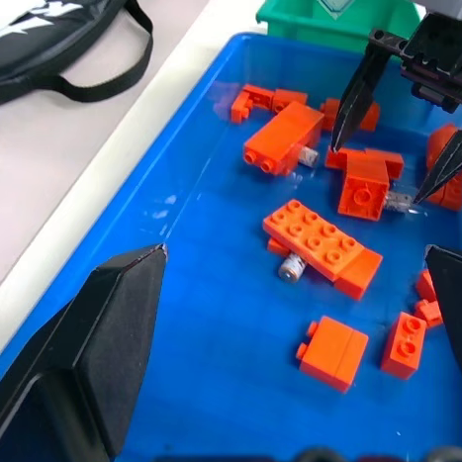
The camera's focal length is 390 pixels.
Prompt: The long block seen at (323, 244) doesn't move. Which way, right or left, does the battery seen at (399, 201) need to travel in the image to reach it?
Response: left

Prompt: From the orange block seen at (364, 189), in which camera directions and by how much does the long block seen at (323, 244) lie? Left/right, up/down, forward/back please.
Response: left: 0.031 meters; down: 0.037 meters; back: 0.025 meters

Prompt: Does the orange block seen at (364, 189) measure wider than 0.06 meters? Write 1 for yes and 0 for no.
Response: 0

